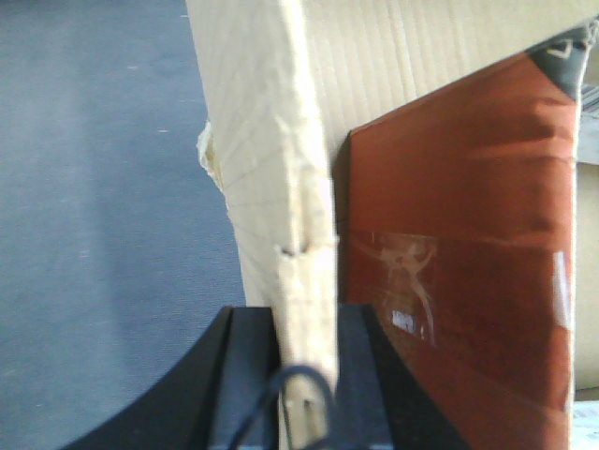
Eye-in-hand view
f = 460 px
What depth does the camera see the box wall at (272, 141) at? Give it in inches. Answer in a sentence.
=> The distance from the camera to the box wall at (272, 141) is 3.5 inches.
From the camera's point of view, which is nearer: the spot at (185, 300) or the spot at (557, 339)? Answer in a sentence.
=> In this photo, of the spot at (185, 300) and the spot at (557, 339), the one closer to the camera is the spot at (557, 339).
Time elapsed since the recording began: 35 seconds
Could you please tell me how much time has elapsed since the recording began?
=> 35 seconds
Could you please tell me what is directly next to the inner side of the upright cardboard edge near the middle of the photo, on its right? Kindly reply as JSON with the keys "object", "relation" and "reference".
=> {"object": "reddish-brown shiny panel", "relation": "right of", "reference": "upright cardboard edge"}
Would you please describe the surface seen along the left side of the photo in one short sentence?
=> It is a plain, dark blue-grey surface with a few faint marks.
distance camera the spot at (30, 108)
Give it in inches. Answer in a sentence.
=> From where the picture was taken, the spot at (30, 108) is about 23.6 inches away.
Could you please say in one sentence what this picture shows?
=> It is a close-up view of a tan cardboard edge between dark gripper fingers, with a shiny reddish-brown panel to the right and a blue-grey surface to the left.
